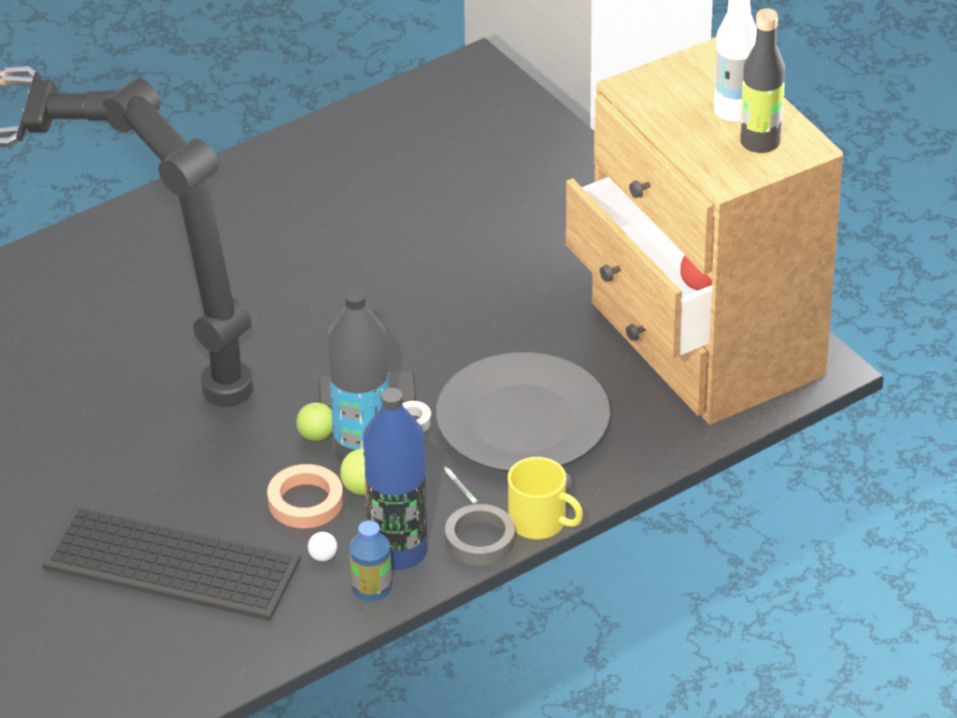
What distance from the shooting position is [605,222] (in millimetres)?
5241

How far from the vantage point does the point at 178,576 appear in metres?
5.065

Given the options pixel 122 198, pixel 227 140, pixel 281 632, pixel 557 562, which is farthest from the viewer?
pixel 227 140

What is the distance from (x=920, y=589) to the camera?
6097 mm

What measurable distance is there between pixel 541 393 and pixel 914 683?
998 mm

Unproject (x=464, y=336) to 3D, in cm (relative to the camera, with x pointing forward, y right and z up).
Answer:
(547.4, -2.1, 3.6)

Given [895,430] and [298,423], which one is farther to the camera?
[895,430]

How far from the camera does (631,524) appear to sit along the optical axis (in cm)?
622.6

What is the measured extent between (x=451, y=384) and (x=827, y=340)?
58.5cm

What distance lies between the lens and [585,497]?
5.201 m

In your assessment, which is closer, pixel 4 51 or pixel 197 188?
pixel 197 188

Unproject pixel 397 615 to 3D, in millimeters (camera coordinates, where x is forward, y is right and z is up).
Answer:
(5025, -118, -373)

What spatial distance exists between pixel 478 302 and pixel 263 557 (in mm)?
664

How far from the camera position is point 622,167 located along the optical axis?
206.09 inches

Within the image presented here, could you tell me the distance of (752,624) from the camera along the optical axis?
604.0 cm

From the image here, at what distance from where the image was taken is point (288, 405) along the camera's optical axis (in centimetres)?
536.0

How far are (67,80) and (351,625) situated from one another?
2497 millimetres
